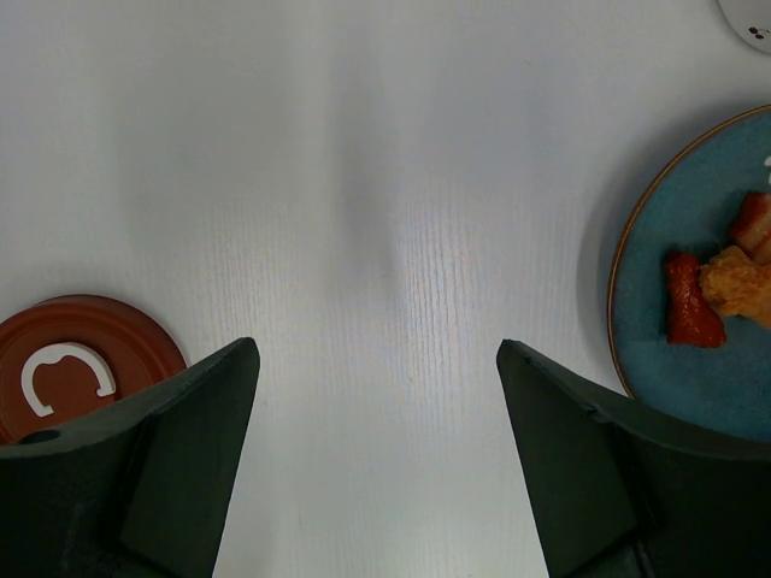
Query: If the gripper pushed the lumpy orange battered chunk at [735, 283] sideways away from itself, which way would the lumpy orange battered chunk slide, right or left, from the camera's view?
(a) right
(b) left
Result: (a)
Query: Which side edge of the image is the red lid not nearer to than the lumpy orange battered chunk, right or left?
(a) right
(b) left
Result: (a)
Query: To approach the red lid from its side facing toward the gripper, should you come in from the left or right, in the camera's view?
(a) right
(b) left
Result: (a)
